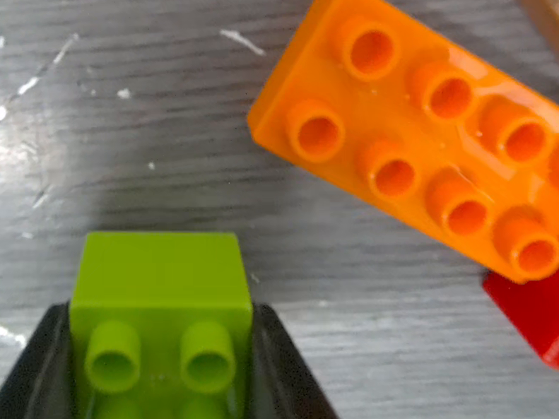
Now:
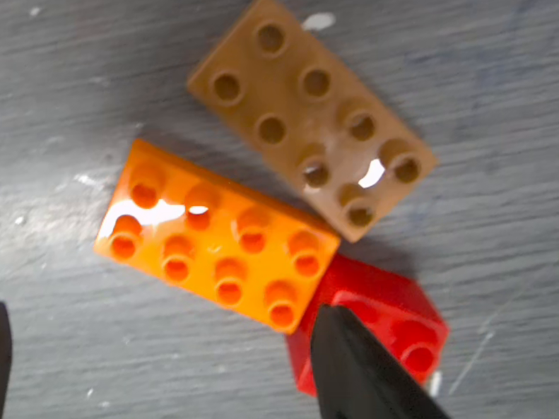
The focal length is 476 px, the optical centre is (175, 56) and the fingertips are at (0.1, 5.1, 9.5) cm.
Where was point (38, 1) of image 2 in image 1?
out of view
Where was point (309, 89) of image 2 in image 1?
out of view
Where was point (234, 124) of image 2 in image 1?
out of view
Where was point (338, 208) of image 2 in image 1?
out of view
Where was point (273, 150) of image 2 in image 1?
out of view
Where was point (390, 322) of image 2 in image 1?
out of view
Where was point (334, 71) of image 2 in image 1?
out of view
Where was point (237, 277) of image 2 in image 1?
[481, 195]
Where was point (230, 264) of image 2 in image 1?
[465, 178]
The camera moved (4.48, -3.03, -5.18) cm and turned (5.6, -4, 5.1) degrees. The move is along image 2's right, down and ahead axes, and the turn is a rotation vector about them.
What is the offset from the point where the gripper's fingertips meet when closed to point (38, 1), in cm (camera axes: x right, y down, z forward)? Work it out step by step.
In image 1: out of view, so can't triangulate
Depth by eye ≈ 13.2 cm
Right of the camera = (x - centre x) · depth / focal length = (38 - 175) · 13.2 / 476 = -3.8 cm
Down from the camera = (y - centre y) · depth / focal length = (1 - 56) · 13.2 / 476 = -1.5 cm
Offset = (right, down, depth) - fingertips = (-3.8, -1.5, 13.2) - (0.1, 5.1, 9.5) = (-3.9, -6.6, 3.7) cm
Between the fingers? no
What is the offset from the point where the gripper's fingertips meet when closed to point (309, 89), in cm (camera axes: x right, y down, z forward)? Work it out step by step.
In image 1: out of view, so can't triangulate
Depth by eye ≈ 12.1 cm
Right of the camera = (x - centre x) · depth / focal length = (309 - 175) · 12.1 / 476 = 3.4 cm
Down from the camera = (y - centre y) · depth / focal length = (89 - 56) · 12.1 / 476 = 0.8 cm
Offset = (right, down, depth) - fingertips = (3.4, 0.8, 12.1) - (0.1, 5.1, 9.5) = (3.3, -4.3, 2.6) cm
Between the fingers? no
